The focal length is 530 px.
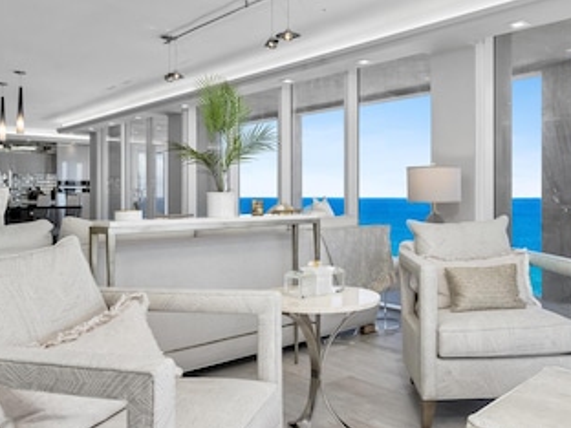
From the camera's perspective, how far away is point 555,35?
4021 mm

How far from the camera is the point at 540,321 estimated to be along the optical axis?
2431mm

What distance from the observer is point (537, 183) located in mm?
4189

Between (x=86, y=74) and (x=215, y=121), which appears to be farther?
(x=86, y=74)

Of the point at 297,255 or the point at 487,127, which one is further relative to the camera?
the point at 487,127

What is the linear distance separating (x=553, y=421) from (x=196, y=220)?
2.02 metres

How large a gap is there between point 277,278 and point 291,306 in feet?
5.05

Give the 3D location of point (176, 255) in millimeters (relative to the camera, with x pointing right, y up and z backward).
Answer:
(-611, -232, -3088)

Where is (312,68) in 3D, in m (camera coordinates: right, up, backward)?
(0.30, 1.57, -5.61)

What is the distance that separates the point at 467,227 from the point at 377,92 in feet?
9.68

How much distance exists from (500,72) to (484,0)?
0.74 meters

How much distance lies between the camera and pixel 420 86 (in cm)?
528

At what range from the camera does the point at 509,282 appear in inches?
105

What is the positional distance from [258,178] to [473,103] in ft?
11.6

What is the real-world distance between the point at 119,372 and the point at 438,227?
91.9 inches

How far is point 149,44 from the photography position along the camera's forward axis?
558cm

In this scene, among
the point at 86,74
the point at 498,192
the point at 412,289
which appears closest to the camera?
the point at 412,289

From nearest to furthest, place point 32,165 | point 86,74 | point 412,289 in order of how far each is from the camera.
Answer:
point 412,289 < point 86,74 < point 32,165

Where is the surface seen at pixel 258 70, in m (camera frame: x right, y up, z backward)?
(-0.29, 1.68, -6.14)

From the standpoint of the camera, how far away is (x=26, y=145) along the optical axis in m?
12.8

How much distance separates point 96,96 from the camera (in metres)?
8.38

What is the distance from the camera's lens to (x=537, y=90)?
4157mm

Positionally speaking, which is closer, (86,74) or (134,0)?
(134,0)
